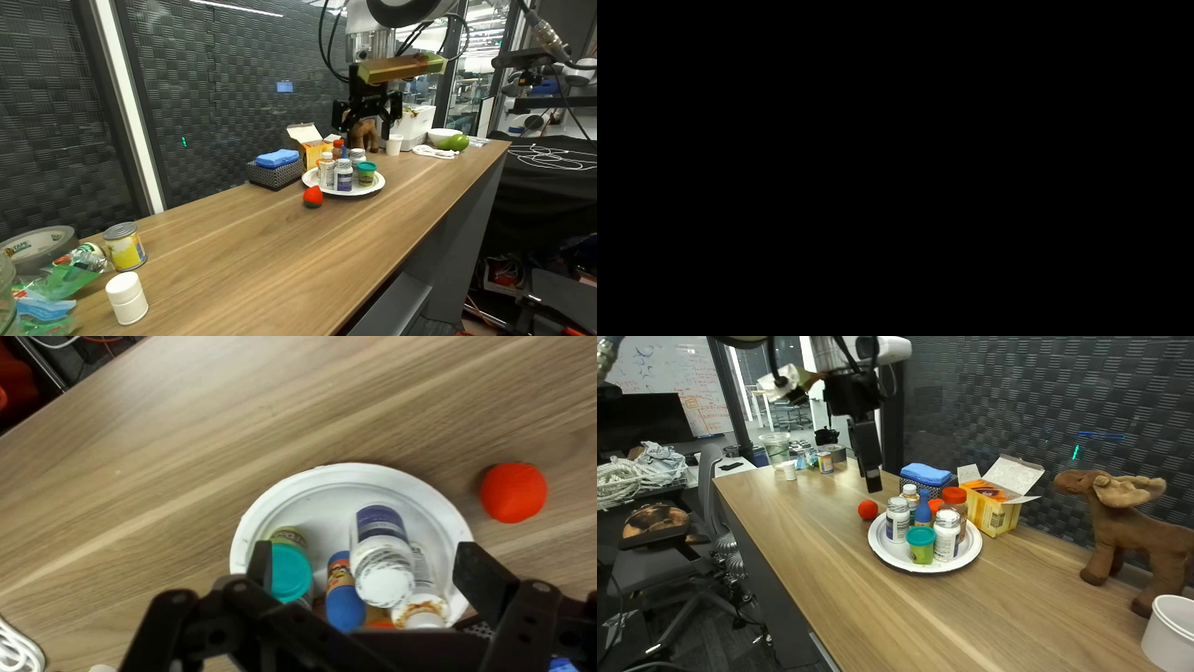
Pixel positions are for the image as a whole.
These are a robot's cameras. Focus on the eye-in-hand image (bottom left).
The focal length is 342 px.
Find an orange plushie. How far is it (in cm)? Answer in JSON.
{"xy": [513, 493], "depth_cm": 24.2}
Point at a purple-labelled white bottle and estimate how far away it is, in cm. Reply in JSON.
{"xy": [380, 522], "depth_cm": 26.0}
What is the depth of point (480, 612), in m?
0.14
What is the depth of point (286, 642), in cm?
8.5
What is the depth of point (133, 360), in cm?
26.6
